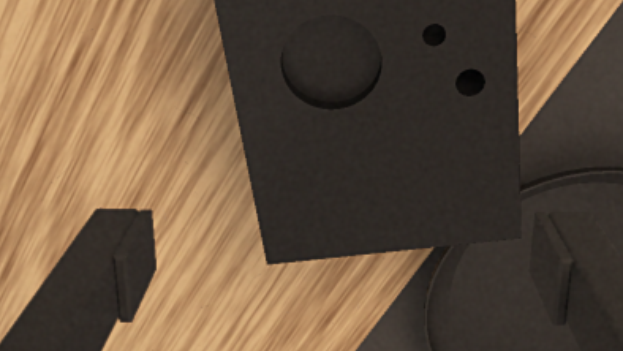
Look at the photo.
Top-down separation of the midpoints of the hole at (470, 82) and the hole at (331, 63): 7.1 centimeters
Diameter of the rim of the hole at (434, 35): 1.2 centimeters
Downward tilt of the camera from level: 60 degrees
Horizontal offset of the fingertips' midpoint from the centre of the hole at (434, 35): 6.5 centimeters
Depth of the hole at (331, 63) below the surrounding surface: 0.9 centimeters
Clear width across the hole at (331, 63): 5.1 centimeters
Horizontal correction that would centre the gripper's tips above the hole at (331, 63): 6.1 centimeters
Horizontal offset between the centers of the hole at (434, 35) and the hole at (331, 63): 5.3 centimeters
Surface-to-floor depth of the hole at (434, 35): 1.5 centimeters
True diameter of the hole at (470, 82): 1.5 centimeters
